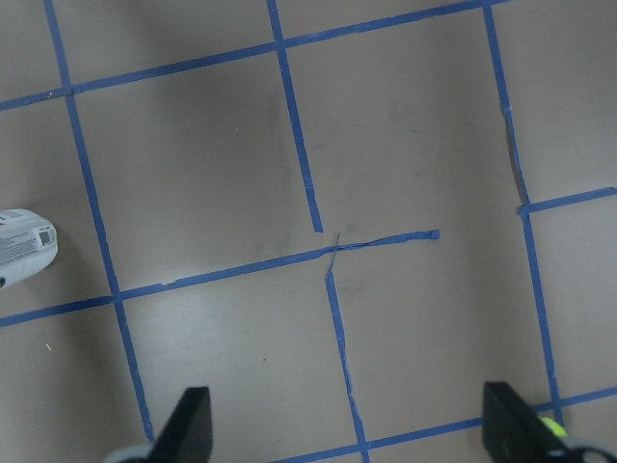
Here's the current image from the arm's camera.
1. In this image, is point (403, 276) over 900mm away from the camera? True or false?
false
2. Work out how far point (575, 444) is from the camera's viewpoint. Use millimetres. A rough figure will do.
Close to 542mm.
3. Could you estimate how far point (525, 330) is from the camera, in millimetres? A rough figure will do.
It's roughly 529mm from the lens.
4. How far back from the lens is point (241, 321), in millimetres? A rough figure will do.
It's 521mm away.
